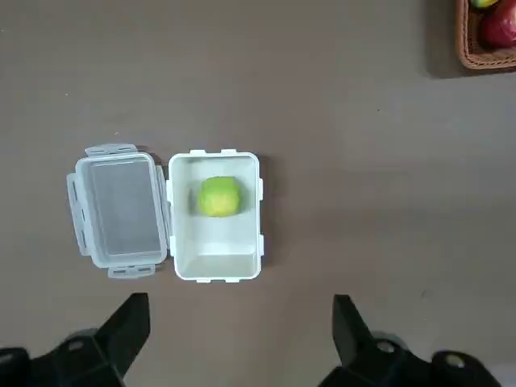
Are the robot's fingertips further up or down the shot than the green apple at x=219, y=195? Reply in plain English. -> In the shot, the robot's fingertips appear further down.
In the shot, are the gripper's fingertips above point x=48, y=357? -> Yes.
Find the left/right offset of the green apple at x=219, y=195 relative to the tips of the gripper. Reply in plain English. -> I'd say 6.5 cm to the left.
